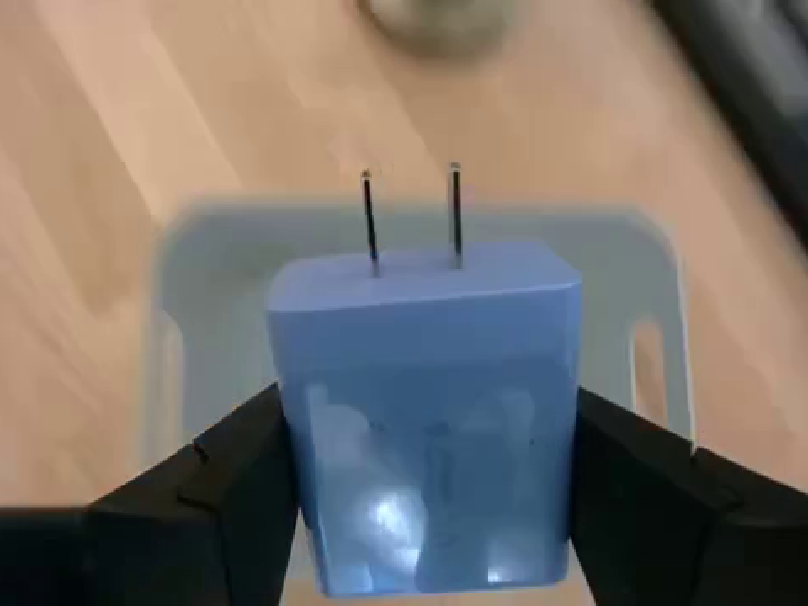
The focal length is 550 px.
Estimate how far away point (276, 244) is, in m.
0.268
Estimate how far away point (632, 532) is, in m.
0.072
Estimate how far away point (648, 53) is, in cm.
30.2
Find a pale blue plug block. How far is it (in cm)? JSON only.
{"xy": [428, 350], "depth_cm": 7.7}
